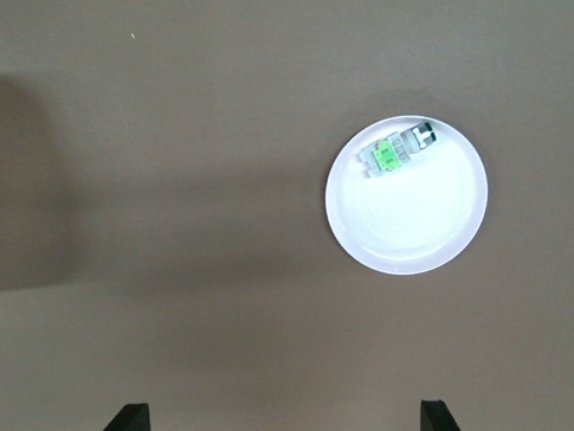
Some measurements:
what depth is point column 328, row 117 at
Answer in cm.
It's 52.4 cm away.
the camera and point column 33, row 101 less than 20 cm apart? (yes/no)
No.
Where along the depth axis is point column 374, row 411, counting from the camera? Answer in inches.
About 23.7 in.
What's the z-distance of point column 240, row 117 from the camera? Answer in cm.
Maybe 53.3 cm.
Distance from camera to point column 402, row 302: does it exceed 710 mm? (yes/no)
No.
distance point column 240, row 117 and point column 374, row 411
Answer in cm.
The distance is about 41.9 cm.
